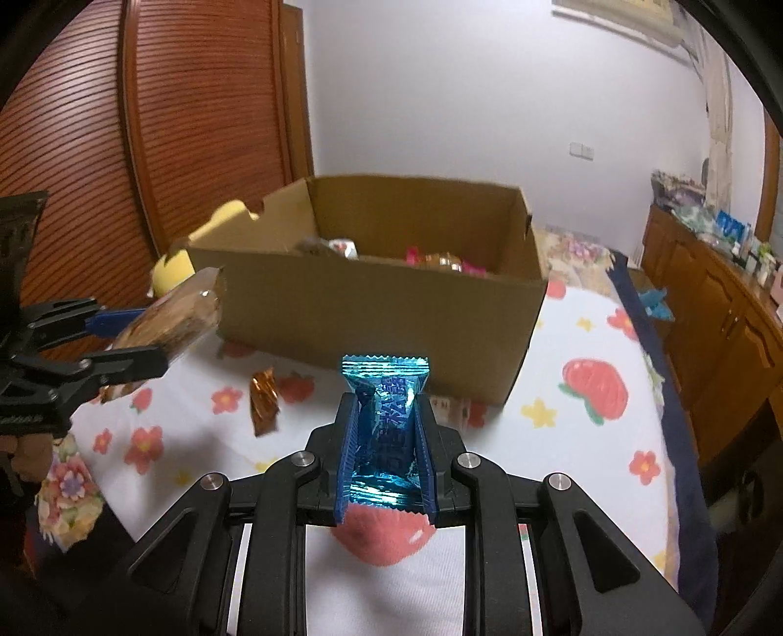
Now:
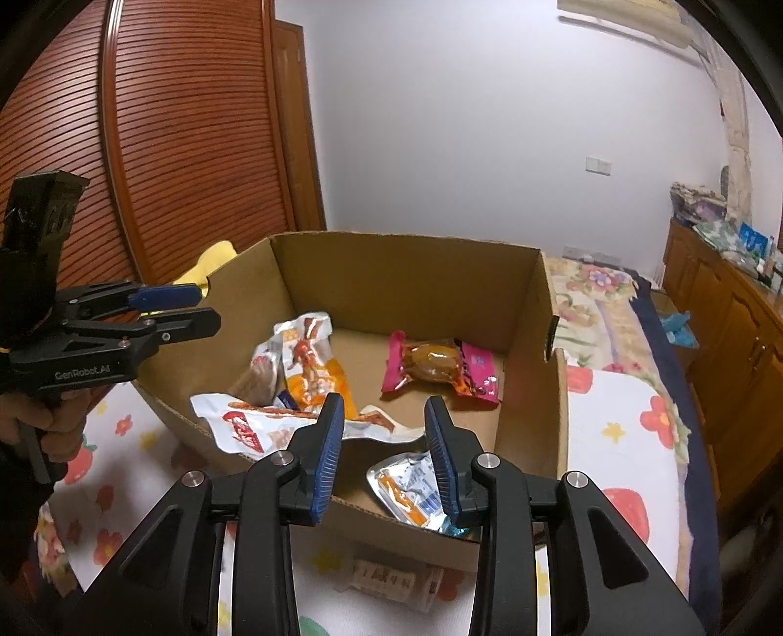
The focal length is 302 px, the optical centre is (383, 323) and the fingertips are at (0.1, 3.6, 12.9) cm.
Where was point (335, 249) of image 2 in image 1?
[362, 188]
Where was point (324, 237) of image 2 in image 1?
[354, 177]
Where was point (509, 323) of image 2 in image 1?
[497, 245]
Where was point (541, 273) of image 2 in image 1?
[520, 207]
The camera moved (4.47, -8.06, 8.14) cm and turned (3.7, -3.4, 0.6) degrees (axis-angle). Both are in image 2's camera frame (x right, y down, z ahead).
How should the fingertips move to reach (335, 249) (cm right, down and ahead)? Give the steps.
Same point in image 1: (362, 188)
Lens distortion: small
Without the rotation = (362, 188) rotated by (-3.7, 3.4, -0.6) degrees = (379, 211)
Parallax in x = 379 - 335 = 44 px
Pixels from centre = 379 - 383 = -4 px
Depth = (focal length × move right - pixels from centre × move ahead) / parallax = (302 × 4.47 - (-4) × 8.14) / 44 = (1349.94 - (-32.56)) / 44 = 1382.5 / 44 = 31.4 cm
Right of the camera ≈ -5.1 cm
Down from the camera ≈ -8.0 cm
From the fingertips = (right, down, depth) - fingertips = (-5.1, -8.0, 31.4) - (0.1, 3.6, 12.9) = (-5.2, -11.6, 18.5) cm
Would closing now pinch that exact spot? no
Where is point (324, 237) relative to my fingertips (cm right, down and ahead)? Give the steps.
Same point in image 1: (354, 177)
Lens distortion: small
Without the rotation = (354, 177) rotated by (-3.7, 3.4, -0.6) degrees = (371, 201)
Parallax in x = 371 - 324 = 47 px
Pixels from centre = 371 - 383 = -12 px
Depth = (focal length × move right - pixels from centre × move ahead) / parallax = (302 × 4.47 - (-12) × 8.14) / 47 = (1349.94 - (-97.68)) / 47 = 1447.62 / 47 = 30.8 cm
Right of the camera ≈ -6.3 cm
Down from the camera ≈ -9.3 cm
From the fingertips = (right, down, depth) - fingertips = (-6.3, -9.3, 30.8) - (0.1, 3.6, 12.9) = (-6.4, -12.9, 17.9) cm
Would closing now pinch that exact spot? no
